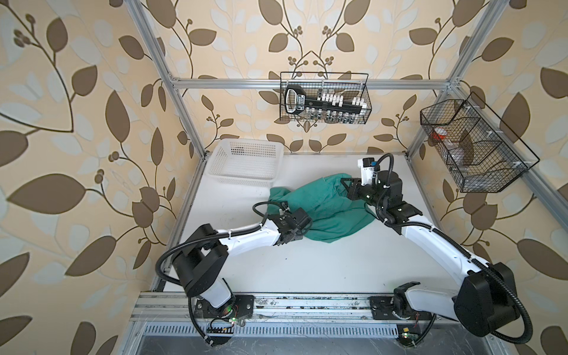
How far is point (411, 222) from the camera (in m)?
0.56
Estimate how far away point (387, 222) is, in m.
0.61
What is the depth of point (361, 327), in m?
0.72
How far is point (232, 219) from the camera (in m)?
0.98
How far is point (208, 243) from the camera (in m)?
0.49
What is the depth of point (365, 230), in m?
0.94
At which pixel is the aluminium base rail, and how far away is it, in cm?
(162, 315), 75.1 cm
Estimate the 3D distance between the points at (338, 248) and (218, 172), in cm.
67.8
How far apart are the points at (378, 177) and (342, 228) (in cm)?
35.9
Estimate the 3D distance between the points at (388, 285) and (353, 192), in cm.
39.6
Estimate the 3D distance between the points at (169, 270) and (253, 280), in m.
0.33
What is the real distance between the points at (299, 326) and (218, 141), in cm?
91.4
